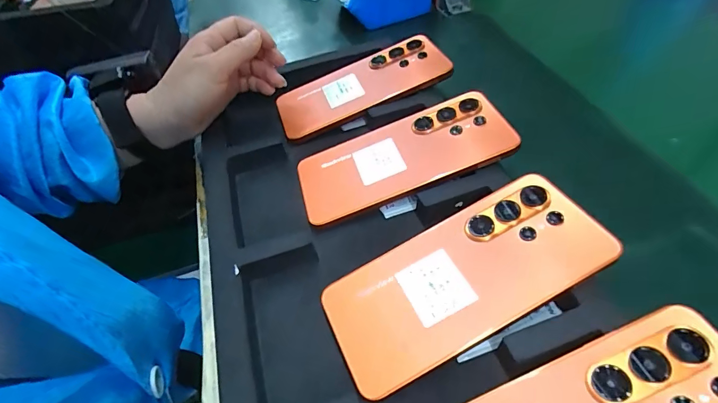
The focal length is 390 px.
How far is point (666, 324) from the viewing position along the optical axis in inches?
7.51

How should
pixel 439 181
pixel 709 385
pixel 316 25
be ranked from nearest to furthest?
pixel 709 385 < pixel 439 181 < pixel 316 25

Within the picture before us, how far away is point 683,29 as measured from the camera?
0.917m

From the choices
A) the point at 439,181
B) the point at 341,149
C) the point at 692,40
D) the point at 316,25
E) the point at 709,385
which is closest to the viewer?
the point at 709,385

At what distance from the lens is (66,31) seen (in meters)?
0.528

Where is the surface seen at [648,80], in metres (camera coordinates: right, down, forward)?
(0.767, -0.322, 1.036)

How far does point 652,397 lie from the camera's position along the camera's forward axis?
0.579ft

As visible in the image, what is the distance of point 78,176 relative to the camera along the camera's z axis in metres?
0.320

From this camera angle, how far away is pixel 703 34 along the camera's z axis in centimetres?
92.5

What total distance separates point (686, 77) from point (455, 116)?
1.089m

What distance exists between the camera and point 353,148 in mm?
332

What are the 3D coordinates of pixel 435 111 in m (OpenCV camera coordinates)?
(0.065, -0.076, 0.329)

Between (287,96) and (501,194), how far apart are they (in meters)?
0.247

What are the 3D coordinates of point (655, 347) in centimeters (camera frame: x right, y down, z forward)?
(14.1, 7.0, 18.7)

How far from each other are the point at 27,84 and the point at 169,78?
0.356ft

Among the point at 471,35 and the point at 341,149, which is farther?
the point at 471,35

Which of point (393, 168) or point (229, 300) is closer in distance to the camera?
point (229, 300)

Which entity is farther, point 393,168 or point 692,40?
point 692,40

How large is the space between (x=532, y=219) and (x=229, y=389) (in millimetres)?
204

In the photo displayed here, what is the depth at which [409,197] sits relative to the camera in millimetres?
299

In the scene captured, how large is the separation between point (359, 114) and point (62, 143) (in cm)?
24.7

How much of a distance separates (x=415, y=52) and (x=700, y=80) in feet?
3.527

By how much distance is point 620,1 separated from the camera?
819mm
